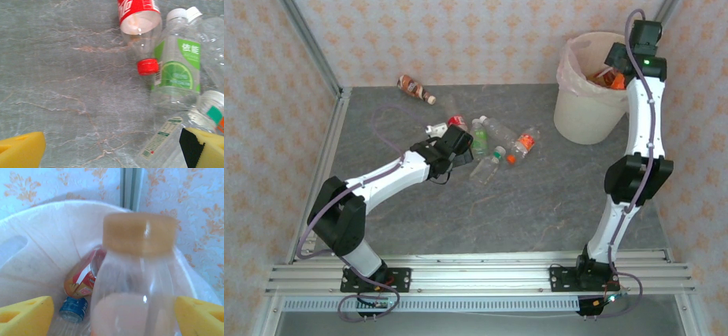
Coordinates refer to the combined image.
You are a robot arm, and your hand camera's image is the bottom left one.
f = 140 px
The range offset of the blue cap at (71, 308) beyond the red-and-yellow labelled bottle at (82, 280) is 0.080 m.
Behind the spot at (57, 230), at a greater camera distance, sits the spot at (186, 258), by 0.057 m.
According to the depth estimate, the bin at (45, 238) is 0.225 m from the camera.
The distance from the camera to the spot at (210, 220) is 0.197 m.
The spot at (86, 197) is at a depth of 0.303 m.
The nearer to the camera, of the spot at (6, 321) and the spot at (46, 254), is the spot at (6, 321).
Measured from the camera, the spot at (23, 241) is 0.207 m away.
